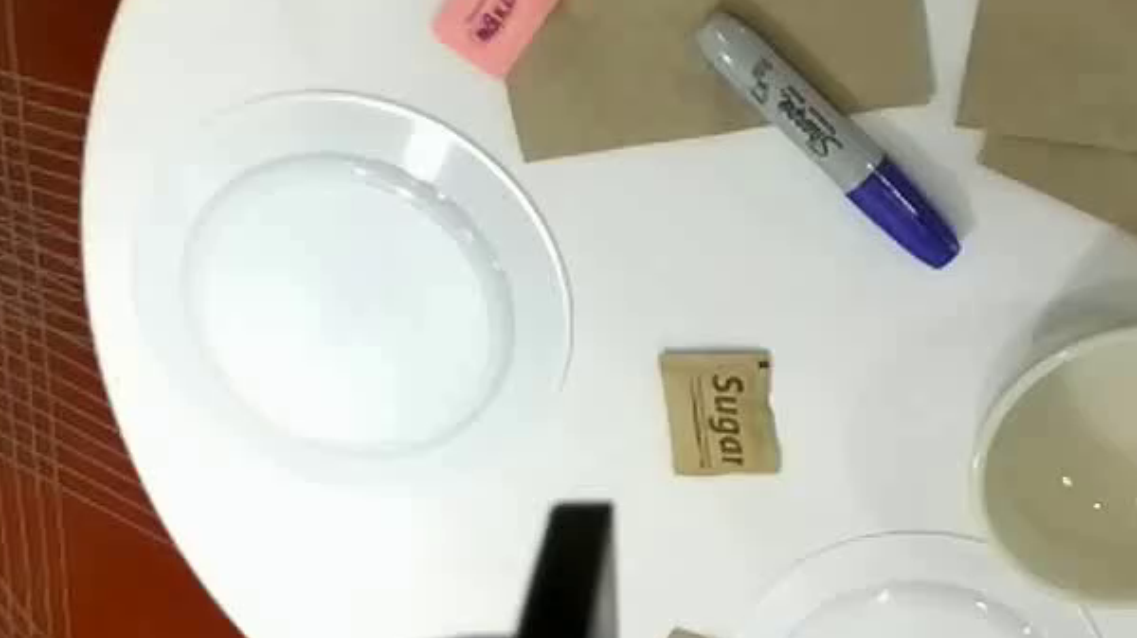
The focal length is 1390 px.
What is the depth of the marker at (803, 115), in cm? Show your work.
Real span ≈ 13.7 cm
Opposite edges: (707, 21), (951, 258)
Span in the image = sqrt((951 - 707)^2 + (258 - 21)^2) = 340 px
Distance from the camera = focal length * real span / span in the image = 1390 * 13.7 / 340 = 56.0 cm
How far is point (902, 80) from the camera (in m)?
0.544
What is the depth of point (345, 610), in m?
0.687
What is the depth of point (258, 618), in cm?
69.4
